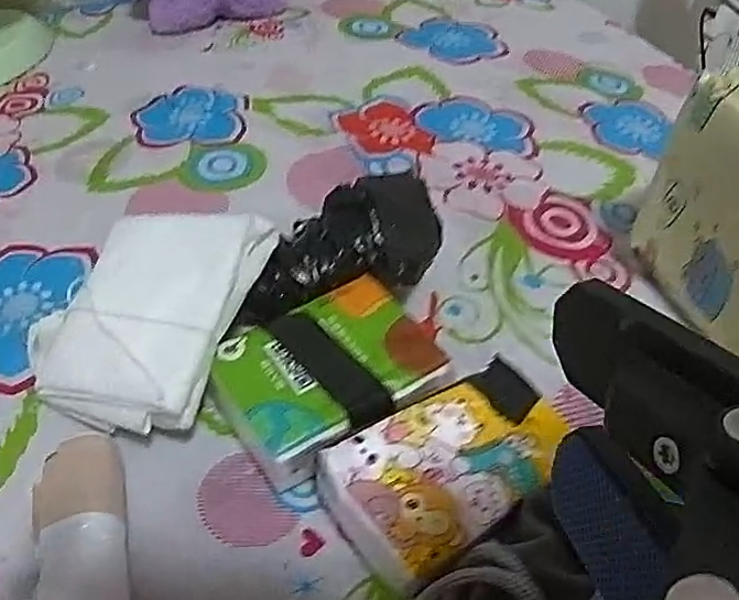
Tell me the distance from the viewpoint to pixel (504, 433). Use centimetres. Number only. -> 21
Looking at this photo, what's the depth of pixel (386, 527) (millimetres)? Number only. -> 186
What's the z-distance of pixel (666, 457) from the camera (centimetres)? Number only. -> 8
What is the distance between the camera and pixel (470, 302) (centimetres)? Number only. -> 29
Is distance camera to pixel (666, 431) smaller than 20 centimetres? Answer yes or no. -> yes
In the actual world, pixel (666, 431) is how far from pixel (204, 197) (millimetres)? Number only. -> 293
